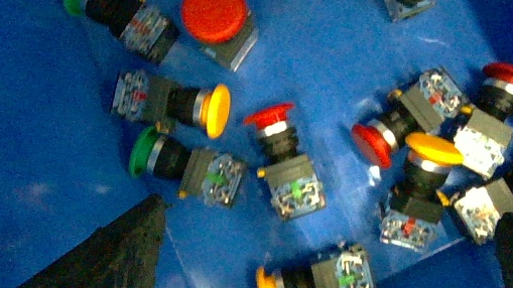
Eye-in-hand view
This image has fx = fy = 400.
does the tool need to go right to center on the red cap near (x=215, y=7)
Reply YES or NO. NO.
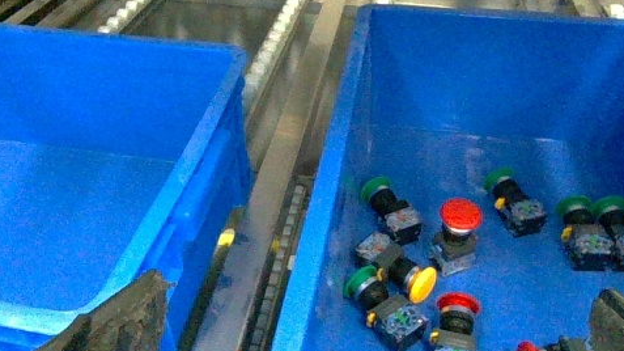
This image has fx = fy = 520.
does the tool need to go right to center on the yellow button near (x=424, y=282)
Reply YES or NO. YES.
